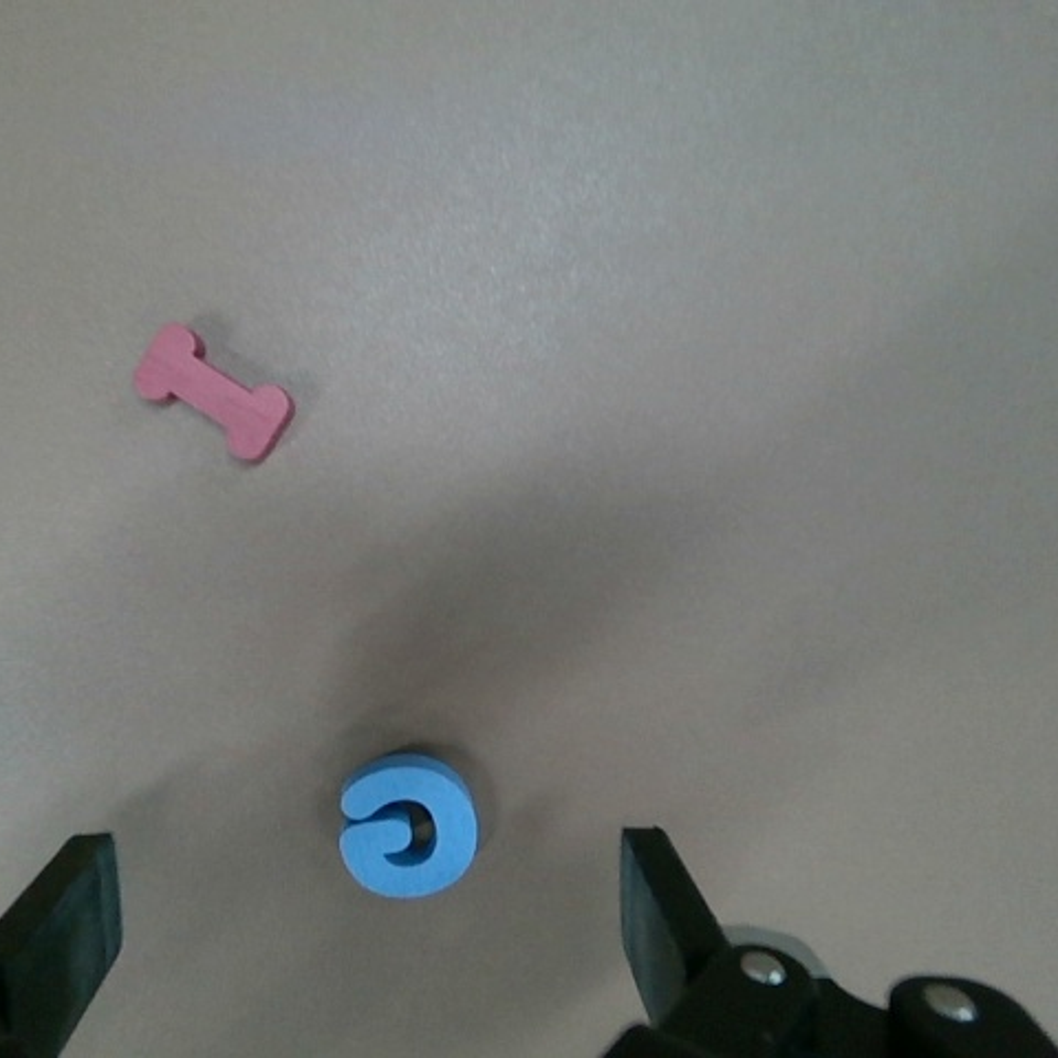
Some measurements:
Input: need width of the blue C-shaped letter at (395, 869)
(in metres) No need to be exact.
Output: 0.03 metres
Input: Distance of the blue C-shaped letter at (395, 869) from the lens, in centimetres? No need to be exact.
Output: 19 centimetres
